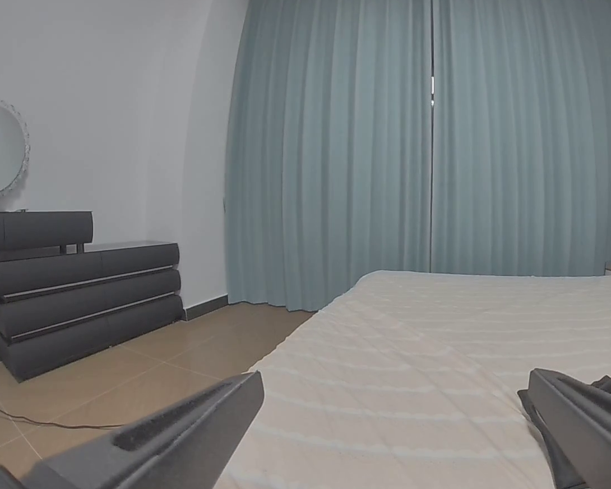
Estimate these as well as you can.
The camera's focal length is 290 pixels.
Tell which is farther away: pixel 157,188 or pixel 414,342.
pixel 157,188
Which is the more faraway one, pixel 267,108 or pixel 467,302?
pixel 267,108
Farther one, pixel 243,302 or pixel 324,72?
pixel 243,302
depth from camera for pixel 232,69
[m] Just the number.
2.33
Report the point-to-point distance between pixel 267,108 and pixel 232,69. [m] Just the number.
0.55
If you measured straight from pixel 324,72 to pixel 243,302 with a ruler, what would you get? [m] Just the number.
1.95
